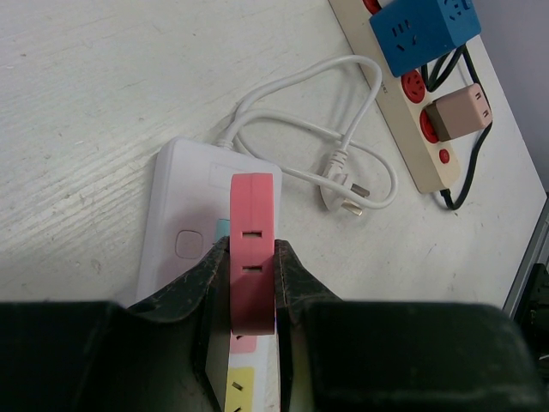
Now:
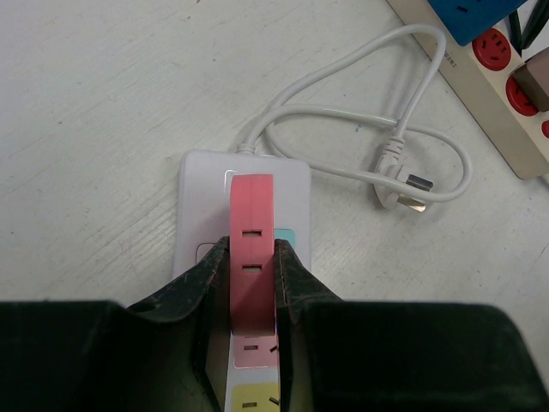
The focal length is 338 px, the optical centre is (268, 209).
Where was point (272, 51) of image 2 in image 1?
[247, 40]
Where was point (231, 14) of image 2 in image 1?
out of view
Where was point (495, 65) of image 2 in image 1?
[414, 98]
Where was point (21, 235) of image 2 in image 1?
out of view
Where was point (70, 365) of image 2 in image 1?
on the gripper
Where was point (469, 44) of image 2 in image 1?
[399, 77]
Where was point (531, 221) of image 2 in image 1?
[424, 226]
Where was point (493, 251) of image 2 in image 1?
[399, 246]
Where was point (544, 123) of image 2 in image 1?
[441, 150]
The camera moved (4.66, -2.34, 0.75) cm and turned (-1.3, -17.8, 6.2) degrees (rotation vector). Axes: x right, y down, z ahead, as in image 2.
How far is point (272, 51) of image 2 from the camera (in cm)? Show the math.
Same point in image 1: (247, 40)
Lens distortion: small
Corrected for the turn = (247, 40) rotated by (1.3, 17.8, -6.2) degrees = (334, 24)
Shift in x = 334 - 272 = 62 px
Pixels from centre = 334 - 268 = 66 px
Depth = (focal length * move right - pixels from centre * move ahead) / shift = (338 * 4.66 - 66 * 0.75) / 62 = (1575.08 - 49.5) / 62 = 1525.58 / 62 = 24.6 cm
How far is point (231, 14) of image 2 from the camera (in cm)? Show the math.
Same point in image 1: out of view, so can't triangulate
Depth by eye ~ 24.3 cm
